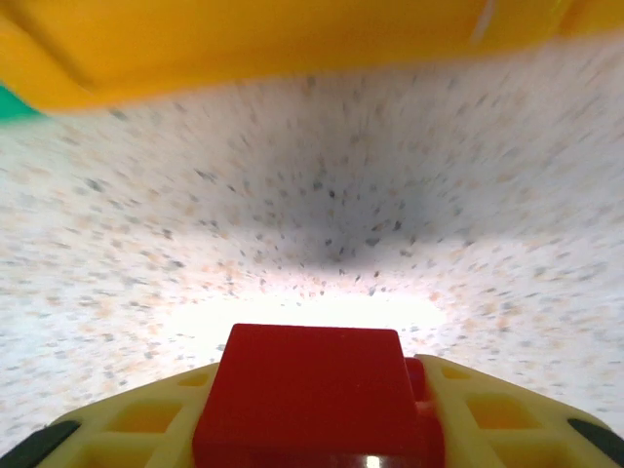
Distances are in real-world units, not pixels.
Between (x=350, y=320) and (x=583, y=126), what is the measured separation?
9.6 cm

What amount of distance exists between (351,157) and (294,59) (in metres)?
0.043

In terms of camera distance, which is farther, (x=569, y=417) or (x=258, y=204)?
(x=258, y=204)

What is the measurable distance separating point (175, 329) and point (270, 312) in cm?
3.9

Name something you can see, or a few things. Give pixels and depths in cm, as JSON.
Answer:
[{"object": "red brick", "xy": [314, 391], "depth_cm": 7.5}]

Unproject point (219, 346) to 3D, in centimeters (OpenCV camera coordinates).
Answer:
(-3.6, 4.2, 14.7)

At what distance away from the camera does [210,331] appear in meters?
0.145

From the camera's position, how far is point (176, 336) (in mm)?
147

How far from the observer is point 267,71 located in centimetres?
8.7

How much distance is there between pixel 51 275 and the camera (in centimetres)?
14.4

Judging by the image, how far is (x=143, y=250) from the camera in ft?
0.450

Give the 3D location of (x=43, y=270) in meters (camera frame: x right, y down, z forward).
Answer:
(-0.102, 0.012, 0.143)

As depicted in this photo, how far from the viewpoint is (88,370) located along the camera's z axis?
156mm

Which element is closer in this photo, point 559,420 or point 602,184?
point 559,420

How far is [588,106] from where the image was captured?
0.112 meters

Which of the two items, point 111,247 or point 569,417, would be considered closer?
point 569,417

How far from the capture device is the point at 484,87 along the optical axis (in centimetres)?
11.2

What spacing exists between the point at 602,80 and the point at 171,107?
13.0 centimetres
